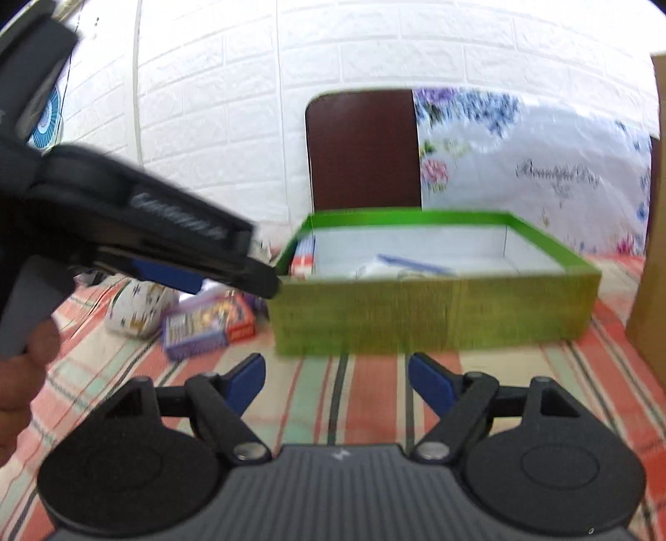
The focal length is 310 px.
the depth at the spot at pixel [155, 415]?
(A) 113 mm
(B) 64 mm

(B)

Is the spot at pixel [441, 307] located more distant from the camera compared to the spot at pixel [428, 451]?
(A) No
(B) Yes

(B)

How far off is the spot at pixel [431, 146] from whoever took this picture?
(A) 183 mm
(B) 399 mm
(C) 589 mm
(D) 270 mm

(B)

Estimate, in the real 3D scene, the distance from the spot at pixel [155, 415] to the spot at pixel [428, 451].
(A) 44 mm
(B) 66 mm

(B)

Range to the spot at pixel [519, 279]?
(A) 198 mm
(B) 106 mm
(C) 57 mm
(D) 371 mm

(A)

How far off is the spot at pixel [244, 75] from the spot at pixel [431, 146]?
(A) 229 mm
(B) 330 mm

(B)

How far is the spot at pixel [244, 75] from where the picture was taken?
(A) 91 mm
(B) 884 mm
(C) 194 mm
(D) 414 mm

(D)

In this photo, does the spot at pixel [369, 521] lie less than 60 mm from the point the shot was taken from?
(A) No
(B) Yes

(B)

